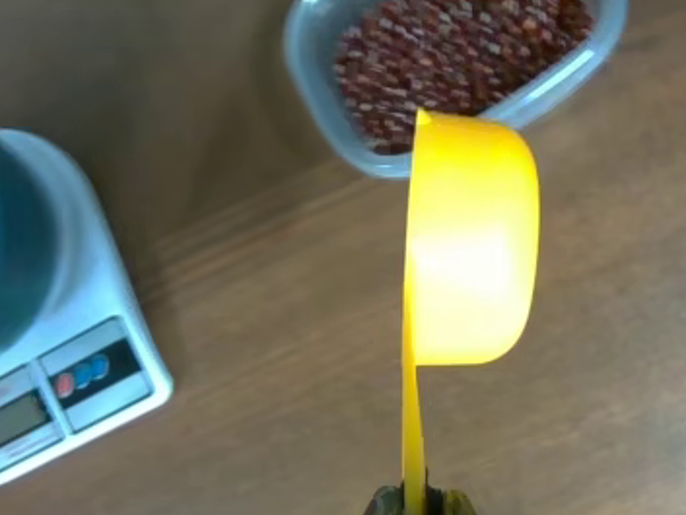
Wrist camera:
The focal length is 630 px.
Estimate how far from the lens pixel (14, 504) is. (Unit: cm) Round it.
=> 46 cm
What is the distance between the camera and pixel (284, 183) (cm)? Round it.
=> 41 cm
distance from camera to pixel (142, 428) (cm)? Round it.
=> 43 cm
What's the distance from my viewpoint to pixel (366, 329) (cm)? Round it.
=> 38 cm
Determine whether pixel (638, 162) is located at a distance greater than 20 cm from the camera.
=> yep
